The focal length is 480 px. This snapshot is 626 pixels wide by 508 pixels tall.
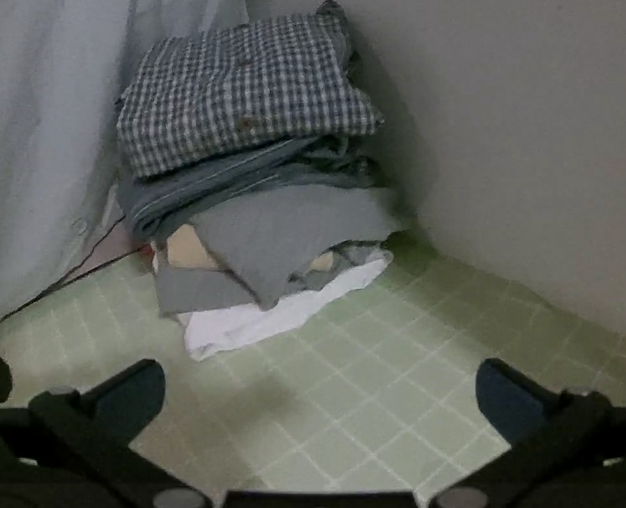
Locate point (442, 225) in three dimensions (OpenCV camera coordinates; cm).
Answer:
(13.6, -3.0, 49.7)

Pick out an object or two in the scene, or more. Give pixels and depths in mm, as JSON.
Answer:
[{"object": "checked shirt", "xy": [243, 99], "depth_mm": 416}]

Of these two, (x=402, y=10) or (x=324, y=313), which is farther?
(x=324, y=313)

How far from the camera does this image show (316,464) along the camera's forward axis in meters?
0.386

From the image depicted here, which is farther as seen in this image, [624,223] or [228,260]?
[228,260]

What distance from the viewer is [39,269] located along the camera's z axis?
531 millimetres

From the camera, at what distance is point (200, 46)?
0.492 meters

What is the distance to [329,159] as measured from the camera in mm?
455

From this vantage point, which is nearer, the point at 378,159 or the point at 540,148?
the point at 540,148

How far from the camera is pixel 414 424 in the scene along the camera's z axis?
0.405 m

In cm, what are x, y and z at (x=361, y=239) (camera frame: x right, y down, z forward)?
(4.6, -1.4, 46.7)

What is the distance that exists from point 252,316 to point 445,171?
0.240m

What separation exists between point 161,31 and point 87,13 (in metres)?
0.098

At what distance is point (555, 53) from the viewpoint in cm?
31.2

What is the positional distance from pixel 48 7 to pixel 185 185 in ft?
0.815

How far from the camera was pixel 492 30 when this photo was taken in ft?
1.129

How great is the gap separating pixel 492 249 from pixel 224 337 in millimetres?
281

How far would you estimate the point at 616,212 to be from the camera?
32.9 cm
